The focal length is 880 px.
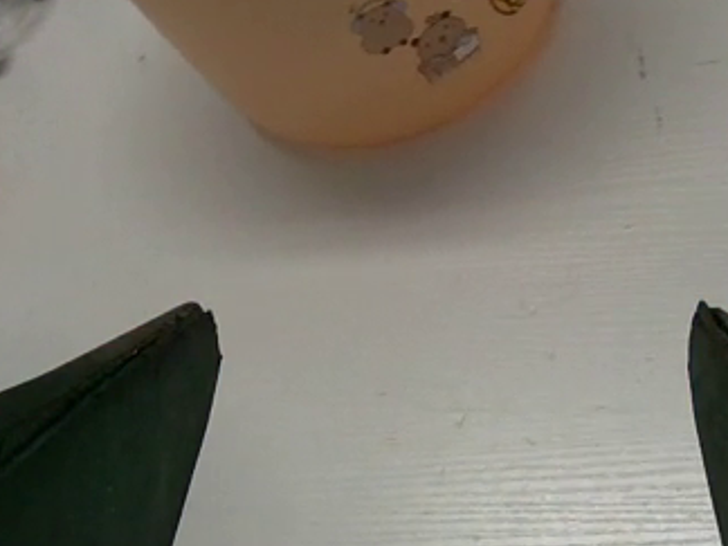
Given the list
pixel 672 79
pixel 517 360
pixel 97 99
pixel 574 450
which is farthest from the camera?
pixel 97 99

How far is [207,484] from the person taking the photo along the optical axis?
401 millimetres

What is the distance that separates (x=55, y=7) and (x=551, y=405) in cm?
47.5

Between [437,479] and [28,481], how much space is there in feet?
0.907

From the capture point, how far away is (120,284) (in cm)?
48.2

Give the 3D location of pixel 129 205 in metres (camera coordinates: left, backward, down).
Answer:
(0.129, -0.510, -0.038)

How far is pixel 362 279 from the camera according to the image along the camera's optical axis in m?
0.422

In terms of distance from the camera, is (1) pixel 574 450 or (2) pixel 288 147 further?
(2) pixel 288 147

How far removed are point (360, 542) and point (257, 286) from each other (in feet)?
0.466

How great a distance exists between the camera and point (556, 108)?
16.82 inches

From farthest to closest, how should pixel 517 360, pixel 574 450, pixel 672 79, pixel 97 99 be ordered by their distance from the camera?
pixel 97 99
pixel 672 79
pixel 517 360
pixel 574 450

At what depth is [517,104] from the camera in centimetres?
43.8

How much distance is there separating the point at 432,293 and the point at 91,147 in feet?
0.841

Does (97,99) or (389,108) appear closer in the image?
(389,108)

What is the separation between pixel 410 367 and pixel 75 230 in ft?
0.757

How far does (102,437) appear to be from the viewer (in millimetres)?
113

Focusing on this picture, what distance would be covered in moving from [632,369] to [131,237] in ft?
0.926

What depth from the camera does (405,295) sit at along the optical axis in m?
0.408

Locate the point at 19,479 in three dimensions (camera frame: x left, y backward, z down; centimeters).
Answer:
(3.4, -9.5, 2.1)

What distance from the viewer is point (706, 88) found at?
398 millimetres

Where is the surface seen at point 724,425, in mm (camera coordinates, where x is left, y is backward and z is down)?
(-53, -124, 23)

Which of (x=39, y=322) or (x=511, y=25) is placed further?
(x=39, y=322)

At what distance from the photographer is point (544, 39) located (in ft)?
1.488
